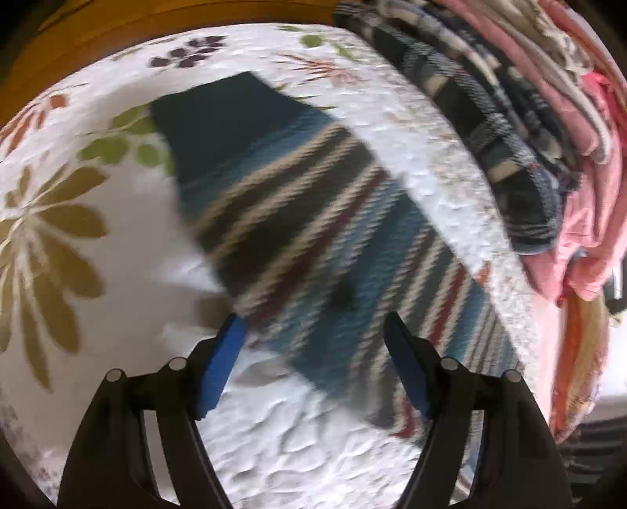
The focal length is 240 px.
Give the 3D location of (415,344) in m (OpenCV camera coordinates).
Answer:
(0.040, 0.034, 0.085)

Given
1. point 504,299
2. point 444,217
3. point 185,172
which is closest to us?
point 185,172

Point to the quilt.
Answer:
(98, 274)

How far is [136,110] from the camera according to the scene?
112 mm

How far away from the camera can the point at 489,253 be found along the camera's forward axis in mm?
229

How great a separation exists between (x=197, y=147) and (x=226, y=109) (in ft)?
0.139

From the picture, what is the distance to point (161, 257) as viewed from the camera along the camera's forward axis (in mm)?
106

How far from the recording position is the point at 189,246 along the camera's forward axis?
11.4cm

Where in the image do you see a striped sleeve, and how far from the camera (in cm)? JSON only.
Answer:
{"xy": [313, 234], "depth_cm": 14.3}

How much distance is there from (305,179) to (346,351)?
11.0 centimetres

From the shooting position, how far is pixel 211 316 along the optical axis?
0.111m

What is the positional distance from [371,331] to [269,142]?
14.1 centimetres

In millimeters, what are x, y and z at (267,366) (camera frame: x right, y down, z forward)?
(-25, 57, 116)

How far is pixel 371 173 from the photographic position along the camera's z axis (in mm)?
173

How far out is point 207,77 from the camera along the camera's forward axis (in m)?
0.144

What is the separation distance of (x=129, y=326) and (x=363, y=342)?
0.132 meters

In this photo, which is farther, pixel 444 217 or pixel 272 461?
pixel 444 217

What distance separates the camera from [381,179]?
0.175 metres

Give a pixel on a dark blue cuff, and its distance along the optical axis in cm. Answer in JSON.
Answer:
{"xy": [220, 125], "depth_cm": 13.8}

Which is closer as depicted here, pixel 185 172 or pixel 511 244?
pixel 185 172
